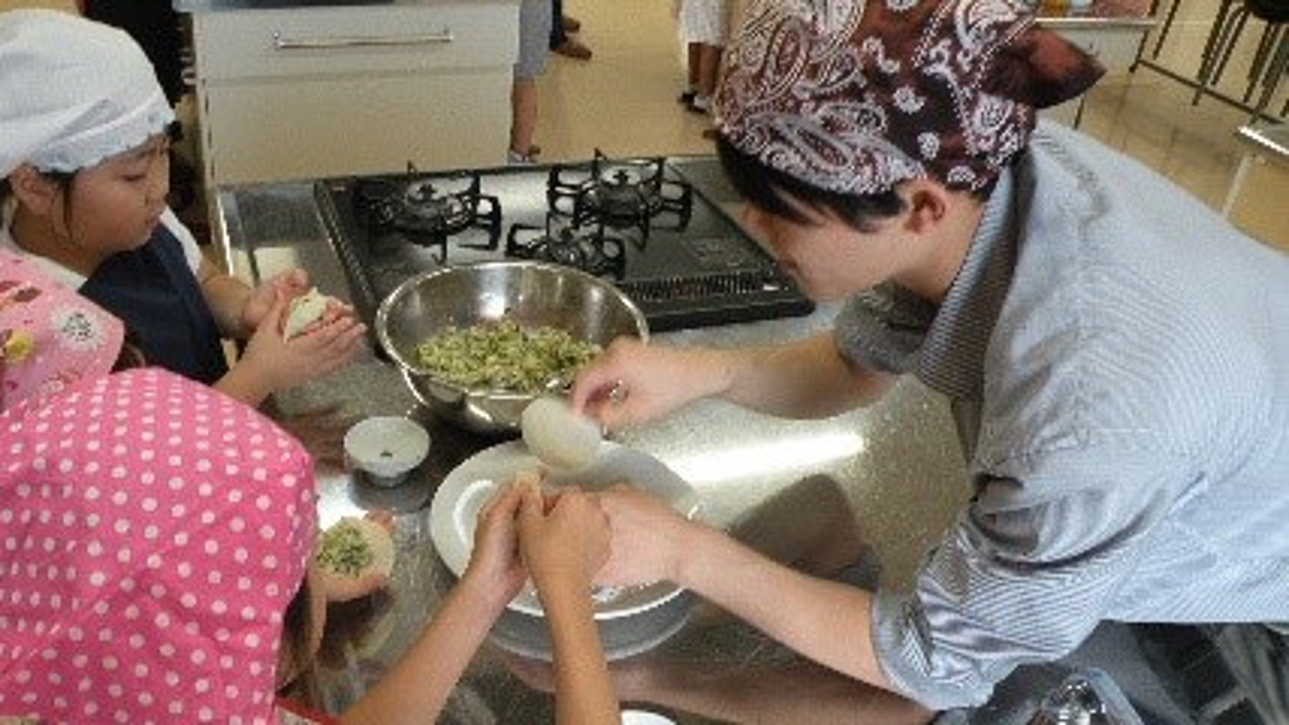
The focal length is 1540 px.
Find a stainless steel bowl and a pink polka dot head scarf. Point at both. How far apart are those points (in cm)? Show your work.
Stainless steel bowl: pixel (496, 303), depth ~ 163.0 cm
Pink polka dot head scarf: pixel (116, 566), depth ~ 91.0 cm
Difference across the image ~ 27.6 cm
Depth difference = 163.0 - 91.0 = 72.0 cm
Distance = sqrt(difference across the image**2 + depth difference**2) = sqrt(27.6**2 + 72.0**2) = 77.1 cm
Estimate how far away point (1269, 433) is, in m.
1.09
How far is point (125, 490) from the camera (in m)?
0.92
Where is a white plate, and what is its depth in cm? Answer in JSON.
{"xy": [593, 478], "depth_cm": 137.0}
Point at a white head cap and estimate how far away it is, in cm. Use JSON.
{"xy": [43, 95], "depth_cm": 139.3}
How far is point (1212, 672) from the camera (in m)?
1.28
